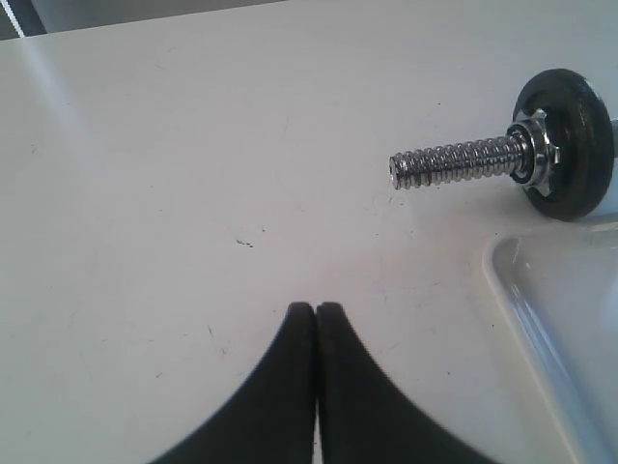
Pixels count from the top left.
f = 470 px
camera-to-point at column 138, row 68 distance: 55.0 cm
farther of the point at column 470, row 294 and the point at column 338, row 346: The point at column 470, row 294
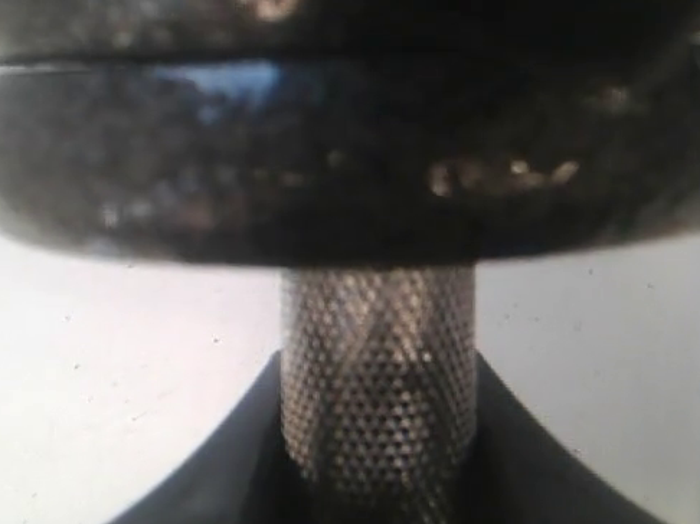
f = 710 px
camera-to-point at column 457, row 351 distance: 8.2 cm
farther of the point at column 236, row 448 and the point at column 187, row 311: The point at column 187, row 311
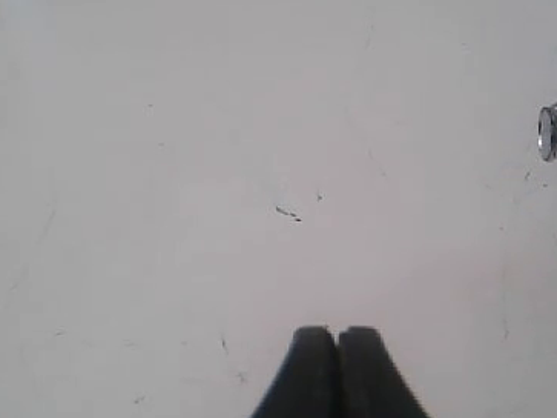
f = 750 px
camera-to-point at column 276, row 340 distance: 29.1 cm
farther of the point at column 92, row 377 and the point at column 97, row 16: The point at column 97, row 16
